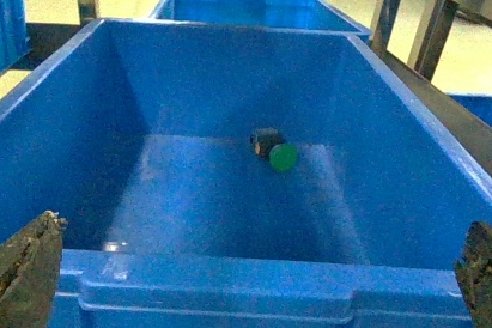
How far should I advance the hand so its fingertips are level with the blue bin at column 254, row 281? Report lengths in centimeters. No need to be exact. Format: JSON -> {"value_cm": 7}
